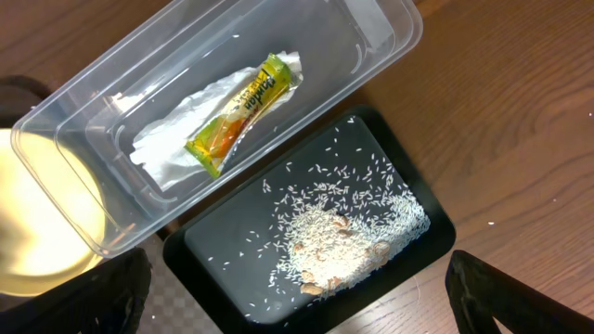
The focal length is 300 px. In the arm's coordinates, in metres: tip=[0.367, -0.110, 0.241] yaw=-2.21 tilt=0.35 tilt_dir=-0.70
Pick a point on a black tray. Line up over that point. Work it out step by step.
Black tray: pixel (227, 289)
Where the gripper would land: (290, 178)
Gap right in the image ~ -0.076 m
Gap up in the image ~ -0.135 m
Image right, in the arm's axes = (cos(yaw), sin(yaw)) = (cos(-2.21), sin(-2.21)) = (-0.597, -0.803)
Image up, in the arm's axes = (-sin(yaw), cos(yaw)) = (0.803, -0.597)
Move = gap right * image right + gap up * image up = -0.076 * (-0.597, -0.803) + (-0.135) * (0.803, -0.597) = (-0.063, 0.142) m
New position = tip + move = (0.367, -0.110) + (-0.063, 0.142) = (0.304, 0.032) m
Distance to move = sqrt((-0.063)**2 + 0.142**2) = 0.155 m
Lined up before moving (within 0.02 m)? 0.155 >= 0.02, so no
